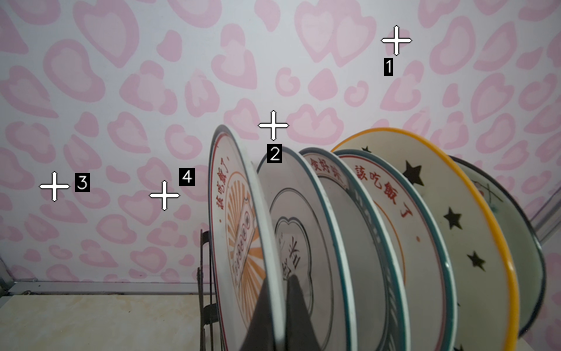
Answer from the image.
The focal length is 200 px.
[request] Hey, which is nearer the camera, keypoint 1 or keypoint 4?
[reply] The closer one is keypoint 1.
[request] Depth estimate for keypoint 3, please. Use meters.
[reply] The camera is 0.337m from keypoint 3.
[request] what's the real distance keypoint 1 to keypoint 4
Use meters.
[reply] About 0.459m, straight-line.
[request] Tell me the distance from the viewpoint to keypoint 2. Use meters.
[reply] It's roughly 0.332m from the lens.
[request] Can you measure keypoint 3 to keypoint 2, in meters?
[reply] Just about 0.389m.
